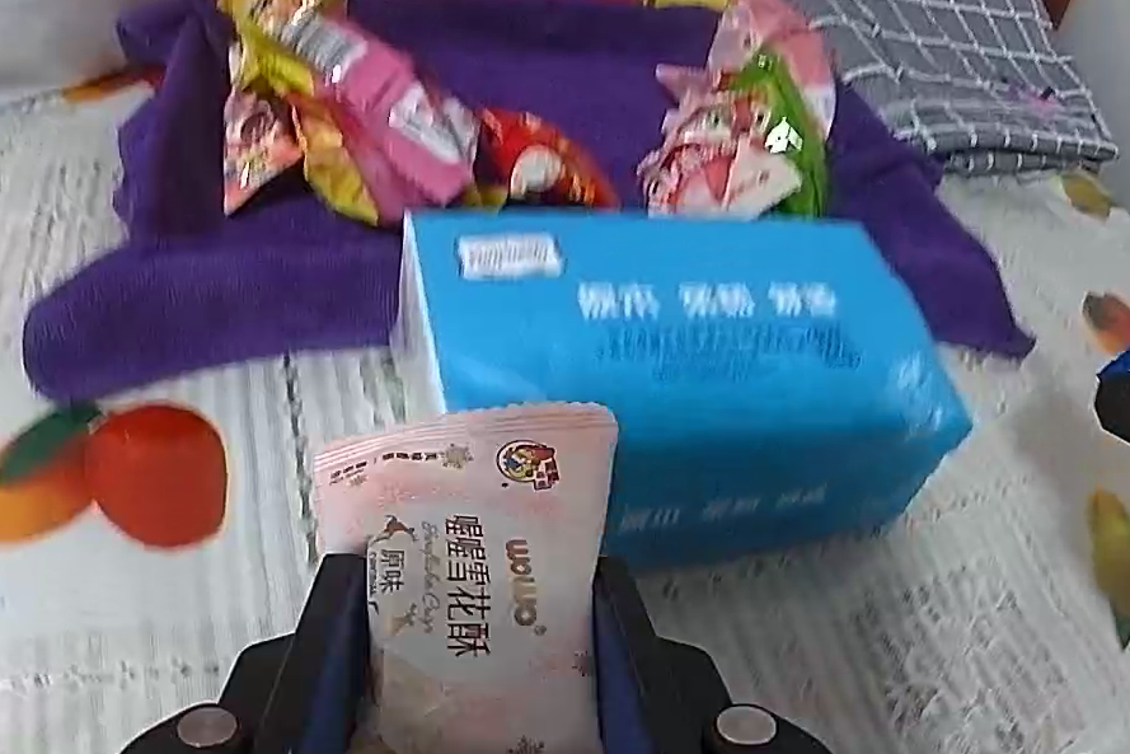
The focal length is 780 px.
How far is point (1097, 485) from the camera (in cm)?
24.9
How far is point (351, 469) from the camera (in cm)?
12.7
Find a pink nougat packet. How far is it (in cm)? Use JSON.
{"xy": [474, 515], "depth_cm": 11.9}
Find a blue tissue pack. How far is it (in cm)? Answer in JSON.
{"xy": [764, 365], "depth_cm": 18.5}
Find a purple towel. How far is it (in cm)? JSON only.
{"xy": [200, 291], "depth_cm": 21.8}
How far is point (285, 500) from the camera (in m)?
0.213
